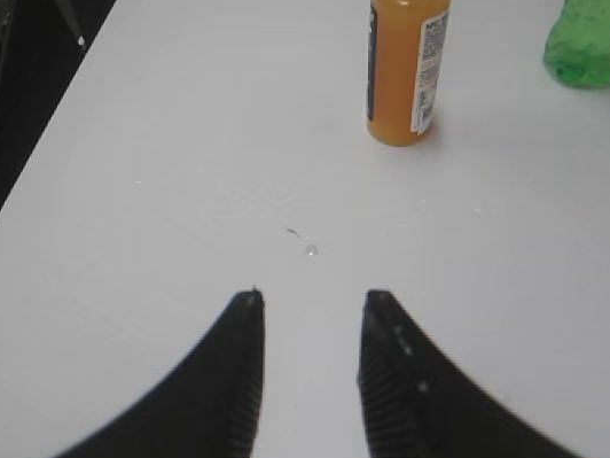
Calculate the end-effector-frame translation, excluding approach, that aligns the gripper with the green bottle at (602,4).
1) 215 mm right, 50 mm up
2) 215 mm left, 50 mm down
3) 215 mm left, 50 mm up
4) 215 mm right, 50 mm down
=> 1
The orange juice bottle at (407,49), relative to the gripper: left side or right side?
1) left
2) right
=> 2
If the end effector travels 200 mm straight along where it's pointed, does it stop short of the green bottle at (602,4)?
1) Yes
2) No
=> 1
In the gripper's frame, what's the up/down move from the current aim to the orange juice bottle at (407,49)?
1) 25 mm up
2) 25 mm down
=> 1
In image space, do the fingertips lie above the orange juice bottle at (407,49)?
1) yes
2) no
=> 2
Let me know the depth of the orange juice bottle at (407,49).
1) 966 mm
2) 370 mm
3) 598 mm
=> 2
